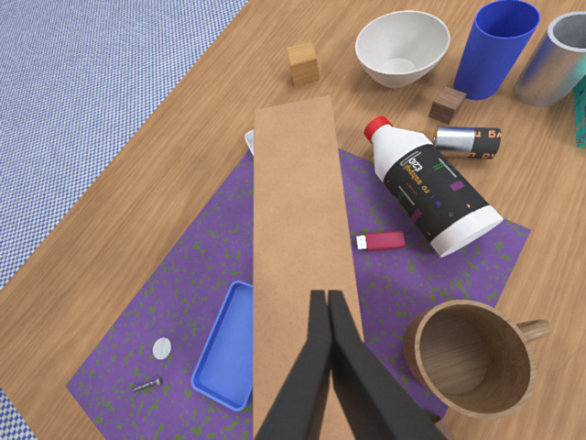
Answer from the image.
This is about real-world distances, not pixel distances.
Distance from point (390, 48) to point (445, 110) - 13.2 centimeters
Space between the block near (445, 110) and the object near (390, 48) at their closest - 2.6 centimeters
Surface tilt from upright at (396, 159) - 55 deg
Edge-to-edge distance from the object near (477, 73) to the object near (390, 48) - 1.7 centimeters
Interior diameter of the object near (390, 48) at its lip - 10.5 centimeters
